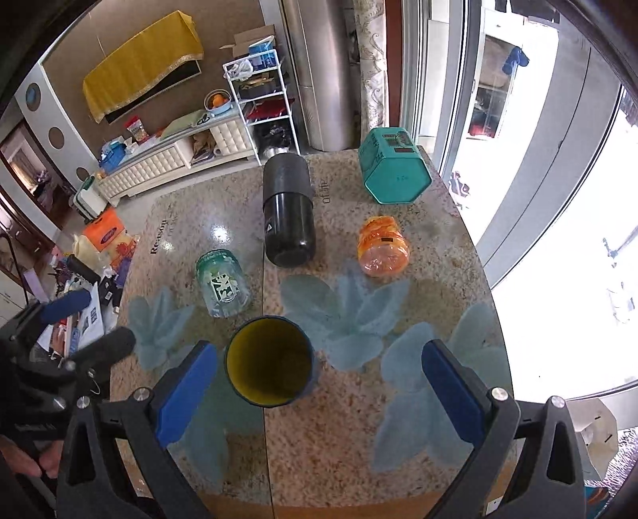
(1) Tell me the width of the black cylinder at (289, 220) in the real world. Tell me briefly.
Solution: About 2.7 in.
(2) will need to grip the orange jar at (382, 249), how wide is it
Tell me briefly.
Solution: roughly 2.4 in
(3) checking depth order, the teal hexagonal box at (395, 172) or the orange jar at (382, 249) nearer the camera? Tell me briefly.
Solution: Pretty sure it's the orange jar.
